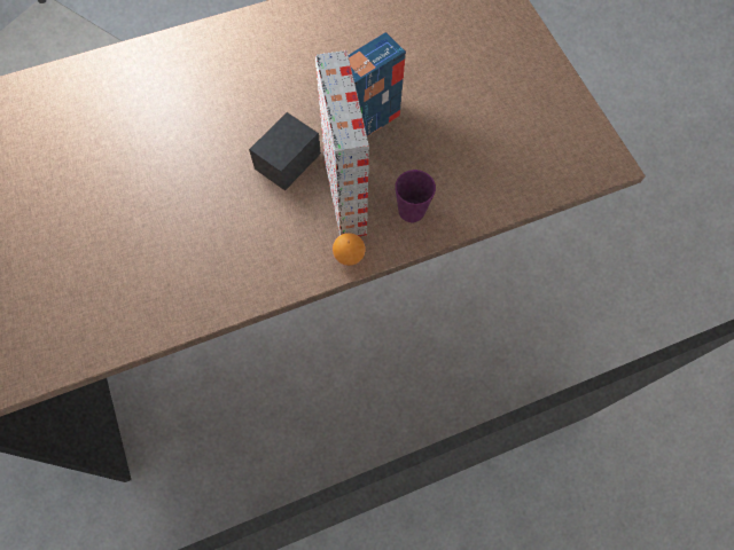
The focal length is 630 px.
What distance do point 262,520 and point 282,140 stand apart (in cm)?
72.2

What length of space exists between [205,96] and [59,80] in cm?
33.8

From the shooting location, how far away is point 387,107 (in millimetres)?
1323

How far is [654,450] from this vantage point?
2.035 meters

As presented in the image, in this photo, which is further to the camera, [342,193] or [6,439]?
[6,439]

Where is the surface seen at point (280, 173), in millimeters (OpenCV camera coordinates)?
(-173, -203, 1252)

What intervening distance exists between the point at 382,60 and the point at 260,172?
34.2cm

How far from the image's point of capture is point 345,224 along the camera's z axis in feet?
3.967

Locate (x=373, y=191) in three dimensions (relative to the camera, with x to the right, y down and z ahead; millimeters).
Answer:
(13, -174, 1313)

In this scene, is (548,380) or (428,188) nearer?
(428,188)

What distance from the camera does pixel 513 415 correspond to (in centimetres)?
101.0

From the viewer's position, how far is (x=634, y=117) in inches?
100.41

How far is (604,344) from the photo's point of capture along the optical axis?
2174 millimetres

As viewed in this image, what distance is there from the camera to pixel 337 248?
120.5cm

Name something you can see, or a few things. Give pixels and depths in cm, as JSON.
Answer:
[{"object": "cup", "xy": [414, 193], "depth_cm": 128.3}, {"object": "box", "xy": [286, 150], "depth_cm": 126.1}]

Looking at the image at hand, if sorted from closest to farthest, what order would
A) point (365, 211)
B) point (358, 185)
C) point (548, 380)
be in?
point (358, 185) < point (365, 211) < point (548, 380)

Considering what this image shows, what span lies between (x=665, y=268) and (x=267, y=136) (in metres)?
1.664

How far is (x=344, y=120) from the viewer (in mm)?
1001
